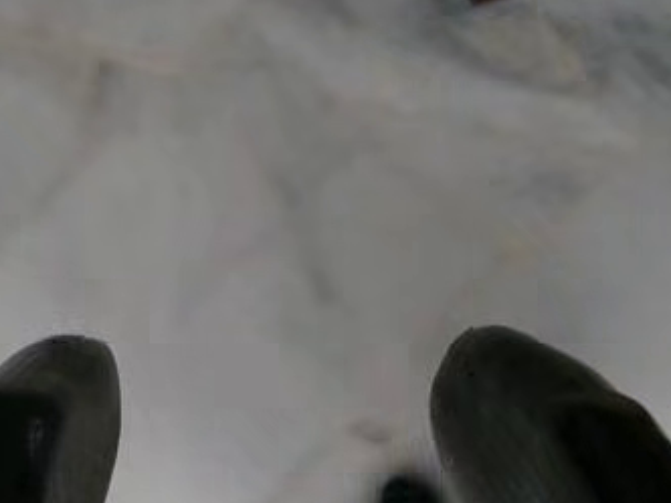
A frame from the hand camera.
> distance camera the surface at (538,215)
Measure in centimetres. Leave out the unit.
73.6
> Camera distance of the surface at (378,459), in centimetres? Leave out the unit.
67.7
> Looking at this photo, what's the depth of the surface at (510,69), in centimetres? Leave out the unit.
78.9
> is the surface at (83,43) further away than 30 cm from cam
Yes
> Identify whichever of the surface at (581,376) and the surface at (275,122) lies farther from the camera.
surface at (275,122)
> Distance of the surface at (591,75) from the lens, in centimetres? Leave out the unit.
79.5
